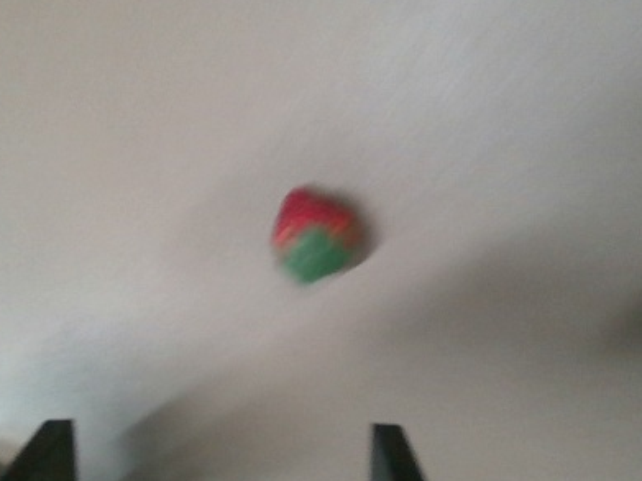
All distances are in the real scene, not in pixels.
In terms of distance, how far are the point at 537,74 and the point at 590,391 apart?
113mm

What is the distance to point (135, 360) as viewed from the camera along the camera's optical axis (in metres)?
0.340

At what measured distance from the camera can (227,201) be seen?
0.286 metres

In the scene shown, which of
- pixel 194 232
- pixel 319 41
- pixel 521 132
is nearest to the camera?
pixel 521 132

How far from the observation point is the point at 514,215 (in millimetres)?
232

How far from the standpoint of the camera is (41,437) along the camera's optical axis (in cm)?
13.9

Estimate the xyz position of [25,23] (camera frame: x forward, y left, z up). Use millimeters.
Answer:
(316, 155, 114)

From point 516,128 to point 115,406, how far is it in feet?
0.866

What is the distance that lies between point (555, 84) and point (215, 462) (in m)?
0.243

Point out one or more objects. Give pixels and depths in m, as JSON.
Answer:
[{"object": "strawberry", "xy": [312, 233], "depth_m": 0.260}]

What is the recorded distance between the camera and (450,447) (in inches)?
10.52

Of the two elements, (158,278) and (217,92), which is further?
(158,278)

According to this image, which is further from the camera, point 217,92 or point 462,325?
point 217,92

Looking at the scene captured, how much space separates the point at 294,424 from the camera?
30.1 centimetres

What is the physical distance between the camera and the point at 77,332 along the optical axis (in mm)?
357

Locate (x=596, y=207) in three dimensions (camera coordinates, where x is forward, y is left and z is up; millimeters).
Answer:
(219, -92, 11)

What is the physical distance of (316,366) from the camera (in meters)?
0.288

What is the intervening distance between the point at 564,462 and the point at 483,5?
0.169 metres
